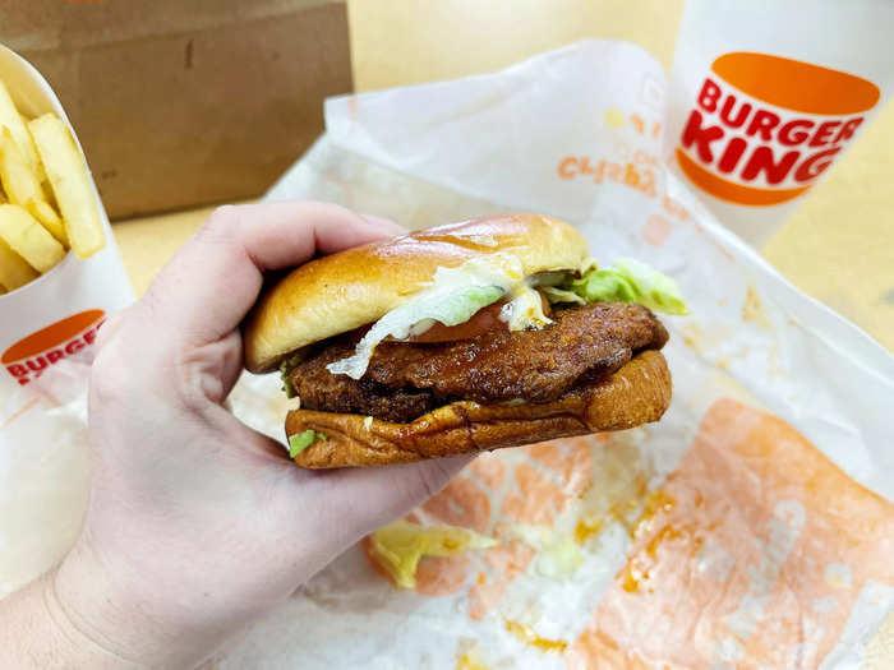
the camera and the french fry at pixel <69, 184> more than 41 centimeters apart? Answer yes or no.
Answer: no
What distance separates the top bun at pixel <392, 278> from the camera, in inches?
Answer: 10.1 inches
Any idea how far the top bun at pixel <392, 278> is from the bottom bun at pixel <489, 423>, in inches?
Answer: 1.9 inches
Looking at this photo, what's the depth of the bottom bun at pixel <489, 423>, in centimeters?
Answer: 25.5 centimeters
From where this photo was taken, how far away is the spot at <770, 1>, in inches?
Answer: 11.9 inches
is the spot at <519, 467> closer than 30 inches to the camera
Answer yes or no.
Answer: yes
